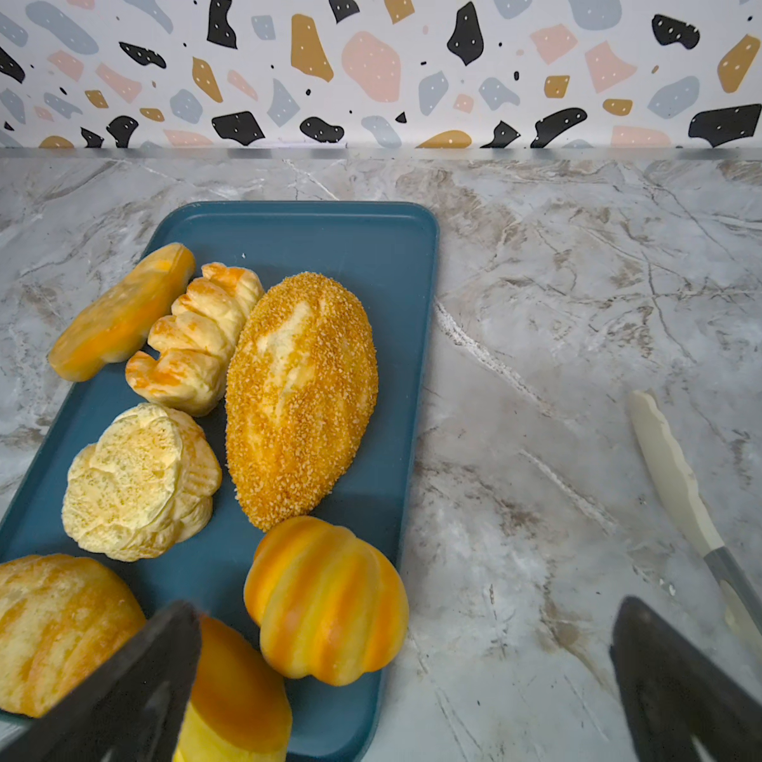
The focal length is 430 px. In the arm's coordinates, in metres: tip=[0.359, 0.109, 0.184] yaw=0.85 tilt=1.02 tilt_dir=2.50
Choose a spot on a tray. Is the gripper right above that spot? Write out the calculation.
Tray: pixel (371, 244)
Spot straight below the gripper: (441, 642)
Gap right in the picture: about -0.045 m
Gap up in the picture: about 0.285 m
Picture right, in the arm's axes = (cos(yaw), sin(yaw)) = (cos(0.85), sin(0.85)) = (0.660, 0.751)
Picture up, in the arm's axes = (-sin(yaw), cos(yaw)) = (-0.751, 0.660)
Move = gap right * picture right + gap up * picture up = -0.045 * (0.660, 0.751) + 0.285 * (-0.751, 0.660) = (-0.244, 0.154) m
Target = tip + move = (0.359, 0.109) + (-0.244, 0.154) = (0.115, 0.263) m
Length of the move = sqrt((-0.244)^2 + 0.154^2) = 0.289 m
Lined up (within 0.02 m)? 0.289 >= 0.02, so no
